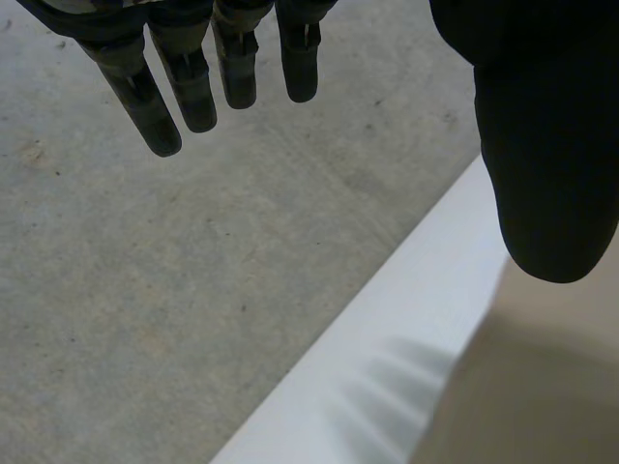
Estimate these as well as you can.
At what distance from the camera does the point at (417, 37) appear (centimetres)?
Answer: 58.6
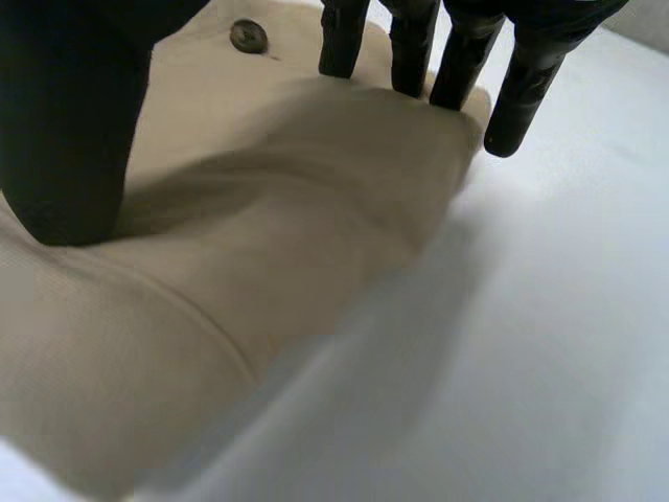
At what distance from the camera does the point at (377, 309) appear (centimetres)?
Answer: 16.2
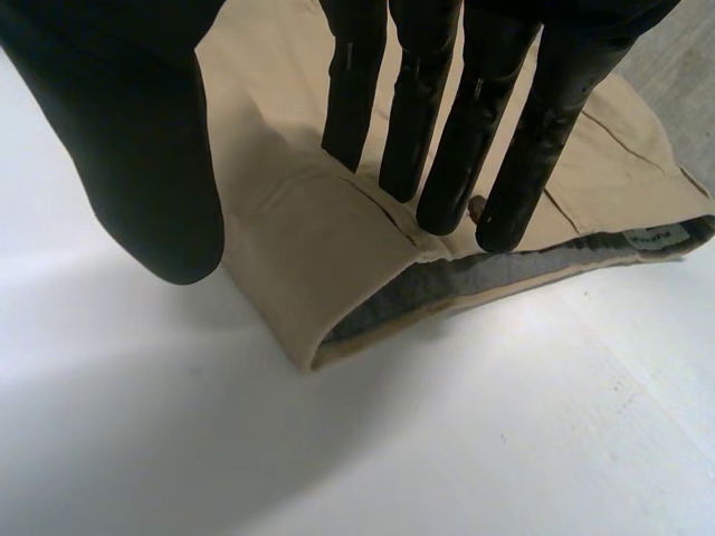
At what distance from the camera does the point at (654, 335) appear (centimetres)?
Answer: 22.9
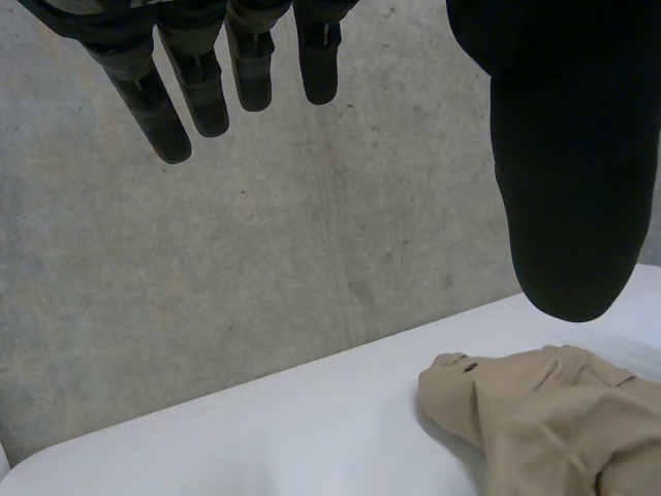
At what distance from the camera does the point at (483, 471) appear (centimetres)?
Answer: 41.6
